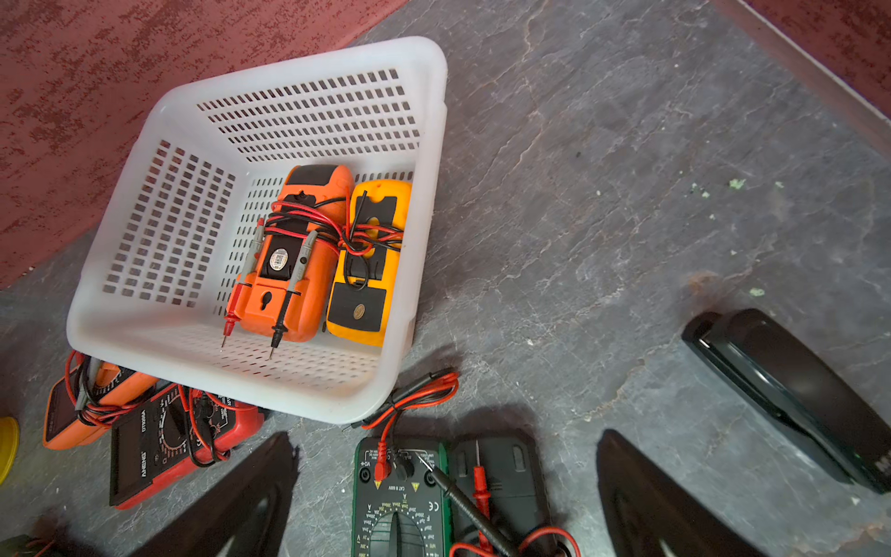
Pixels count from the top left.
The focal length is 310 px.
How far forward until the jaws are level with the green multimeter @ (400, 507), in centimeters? roughly 8 centimeters
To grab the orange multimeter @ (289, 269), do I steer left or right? left
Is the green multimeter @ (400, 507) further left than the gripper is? yes
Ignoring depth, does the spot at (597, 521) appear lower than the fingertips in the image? yes
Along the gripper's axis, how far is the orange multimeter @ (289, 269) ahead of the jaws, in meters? roughly 0.20 meters
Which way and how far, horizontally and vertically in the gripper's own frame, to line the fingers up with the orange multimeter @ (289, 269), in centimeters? left 14 centimeters; down 4 centimeters
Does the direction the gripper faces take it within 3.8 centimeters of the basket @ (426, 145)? no
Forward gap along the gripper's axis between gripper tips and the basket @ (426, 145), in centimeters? roughly 16 centimeters
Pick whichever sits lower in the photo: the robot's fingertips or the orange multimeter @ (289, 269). the robot's fingertips
